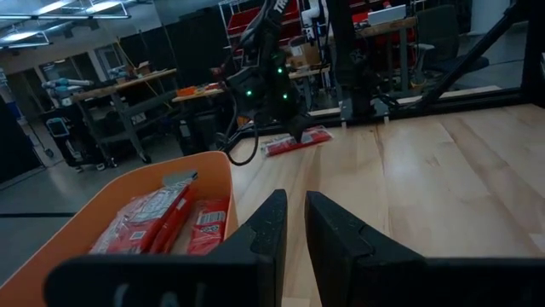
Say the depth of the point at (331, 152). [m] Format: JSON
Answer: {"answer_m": 0.628}
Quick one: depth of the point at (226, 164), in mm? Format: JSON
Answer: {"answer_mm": 436}
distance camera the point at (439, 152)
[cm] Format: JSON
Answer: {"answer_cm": 51.2}
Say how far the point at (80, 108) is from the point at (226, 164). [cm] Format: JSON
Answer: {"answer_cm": 385.1}
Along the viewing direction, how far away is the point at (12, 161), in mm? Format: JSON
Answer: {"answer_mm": 3840}
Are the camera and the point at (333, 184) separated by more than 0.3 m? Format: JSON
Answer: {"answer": true}
